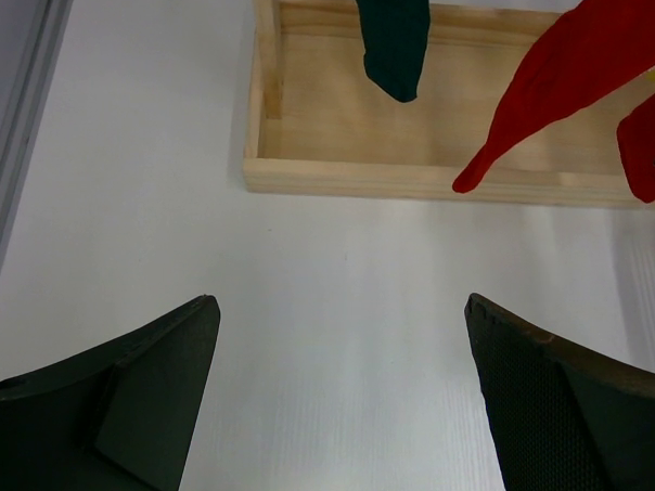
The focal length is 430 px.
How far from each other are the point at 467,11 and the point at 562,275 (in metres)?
0.329

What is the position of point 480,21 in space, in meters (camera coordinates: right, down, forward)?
(0.187, -0.273, 0.510)

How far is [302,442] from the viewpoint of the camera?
39.2 centimetres

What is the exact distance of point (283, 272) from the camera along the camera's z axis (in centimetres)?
44.3

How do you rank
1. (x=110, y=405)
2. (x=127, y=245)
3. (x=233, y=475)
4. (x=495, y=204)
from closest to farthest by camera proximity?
(x=110, y=405)
(x=233, y=475)
(x=127, y=245)
(x=495, y=204)

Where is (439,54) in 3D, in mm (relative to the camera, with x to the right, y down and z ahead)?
(144, -244, 538)

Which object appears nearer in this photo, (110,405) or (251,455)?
(110,405)

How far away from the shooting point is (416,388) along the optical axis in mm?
412

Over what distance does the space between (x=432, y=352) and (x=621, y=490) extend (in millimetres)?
367

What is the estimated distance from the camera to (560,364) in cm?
8.4

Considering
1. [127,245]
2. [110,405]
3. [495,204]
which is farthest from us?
[495,204]

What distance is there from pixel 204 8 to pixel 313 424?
52.1cm

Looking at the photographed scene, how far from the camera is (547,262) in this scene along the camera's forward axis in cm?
46.0

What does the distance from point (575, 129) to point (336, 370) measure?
1.345 ft

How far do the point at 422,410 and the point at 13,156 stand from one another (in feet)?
1.691

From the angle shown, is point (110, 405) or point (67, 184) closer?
point (110, 405)

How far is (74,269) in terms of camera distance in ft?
1.426

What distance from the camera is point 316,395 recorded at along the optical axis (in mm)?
406

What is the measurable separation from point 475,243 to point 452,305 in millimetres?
76

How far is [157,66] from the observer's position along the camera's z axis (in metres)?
0.518

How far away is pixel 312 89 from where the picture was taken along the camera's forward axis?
512 mm

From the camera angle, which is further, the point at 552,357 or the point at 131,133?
the point at 131,133

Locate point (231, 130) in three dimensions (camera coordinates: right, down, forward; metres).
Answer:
(-0.111, -0.133, 0.494)
